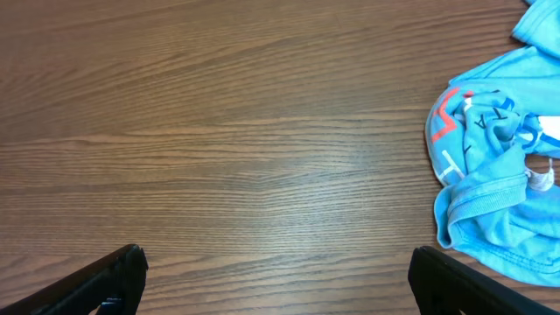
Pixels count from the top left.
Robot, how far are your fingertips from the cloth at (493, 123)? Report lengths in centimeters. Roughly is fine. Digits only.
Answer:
26
